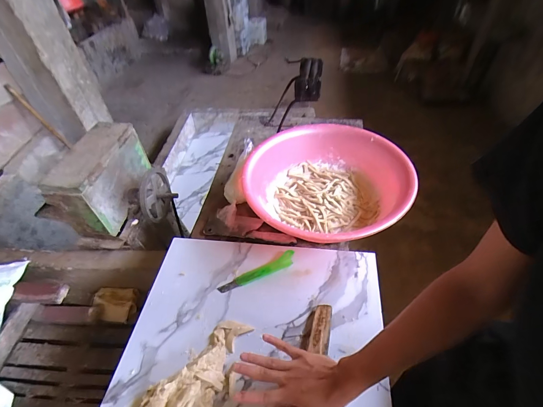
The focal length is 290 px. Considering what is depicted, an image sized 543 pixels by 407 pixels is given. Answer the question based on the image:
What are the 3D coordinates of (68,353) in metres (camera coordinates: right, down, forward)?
(-0.668, 0.493, 0.952)

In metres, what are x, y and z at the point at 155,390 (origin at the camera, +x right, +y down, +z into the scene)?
(-0.194, 0.313, 0.485)

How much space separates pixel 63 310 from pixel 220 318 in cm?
73.7

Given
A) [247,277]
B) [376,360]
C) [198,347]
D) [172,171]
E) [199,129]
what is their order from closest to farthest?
[376,360]
[198,347]
[247,277]
[172,171]
[199,129]

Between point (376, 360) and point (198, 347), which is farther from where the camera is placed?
point (198, 347)

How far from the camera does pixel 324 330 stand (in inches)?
21.19

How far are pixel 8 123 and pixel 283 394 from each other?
180.5 cm

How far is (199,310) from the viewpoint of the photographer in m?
0.614

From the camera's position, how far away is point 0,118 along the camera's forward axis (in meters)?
1.411

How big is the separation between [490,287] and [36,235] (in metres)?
1.863

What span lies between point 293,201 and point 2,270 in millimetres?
919

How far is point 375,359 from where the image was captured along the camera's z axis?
413 mm

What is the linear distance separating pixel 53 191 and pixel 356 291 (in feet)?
2.807

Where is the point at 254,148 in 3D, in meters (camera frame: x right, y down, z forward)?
(-0.046, -0.151, 0.803)

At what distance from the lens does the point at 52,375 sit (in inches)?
35.79

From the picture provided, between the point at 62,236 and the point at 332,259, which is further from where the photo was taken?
the point at 62,236

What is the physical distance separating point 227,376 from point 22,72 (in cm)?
176.1

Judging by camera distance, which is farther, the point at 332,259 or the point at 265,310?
the point at 332,259

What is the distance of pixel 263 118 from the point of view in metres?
1.078

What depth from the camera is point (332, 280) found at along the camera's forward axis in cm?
63.8

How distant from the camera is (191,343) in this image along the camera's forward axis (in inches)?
22.32

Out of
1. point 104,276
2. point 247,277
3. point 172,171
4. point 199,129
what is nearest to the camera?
point 247,277

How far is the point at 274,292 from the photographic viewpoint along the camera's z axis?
623mm
